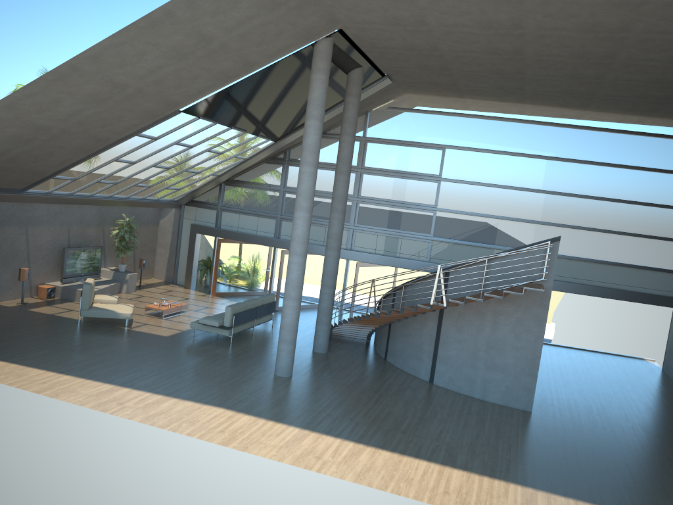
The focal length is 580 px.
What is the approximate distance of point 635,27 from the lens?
934cm

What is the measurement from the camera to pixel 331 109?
52.7ft

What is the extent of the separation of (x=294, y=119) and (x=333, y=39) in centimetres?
438

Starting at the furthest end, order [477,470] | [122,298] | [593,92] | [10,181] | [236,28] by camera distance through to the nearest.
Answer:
[122,298] > [593,92] > [10,181] > [236,28] > [477,470]

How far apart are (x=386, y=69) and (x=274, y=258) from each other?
7.37m

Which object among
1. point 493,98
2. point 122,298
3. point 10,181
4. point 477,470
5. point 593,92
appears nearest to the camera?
point 477,470

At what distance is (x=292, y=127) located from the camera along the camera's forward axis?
16518mm

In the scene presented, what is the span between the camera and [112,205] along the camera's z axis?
17506mm

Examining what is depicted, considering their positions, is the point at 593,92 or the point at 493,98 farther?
the point at 493,98

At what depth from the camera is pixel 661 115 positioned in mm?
15667

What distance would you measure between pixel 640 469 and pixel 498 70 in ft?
28.1

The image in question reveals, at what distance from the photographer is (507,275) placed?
11989 mm

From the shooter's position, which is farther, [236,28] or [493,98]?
[493,98]

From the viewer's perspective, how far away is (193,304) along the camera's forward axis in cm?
1807

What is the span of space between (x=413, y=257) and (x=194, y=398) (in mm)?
9095

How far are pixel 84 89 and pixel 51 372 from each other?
5.14 metres

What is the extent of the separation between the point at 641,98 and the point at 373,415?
10.0 m

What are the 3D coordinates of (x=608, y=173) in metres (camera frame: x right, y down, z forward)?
(7.73, -2.23, 16.54)

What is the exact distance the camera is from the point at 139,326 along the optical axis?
14.6 meters

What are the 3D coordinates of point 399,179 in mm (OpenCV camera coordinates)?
(1914, -2192, 17589)

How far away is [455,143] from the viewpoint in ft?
56.3

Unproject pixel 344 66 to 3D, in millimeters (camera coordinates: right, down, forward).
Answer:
(172, -4241, 13267)

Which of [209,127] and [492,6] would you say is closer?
[492,6]
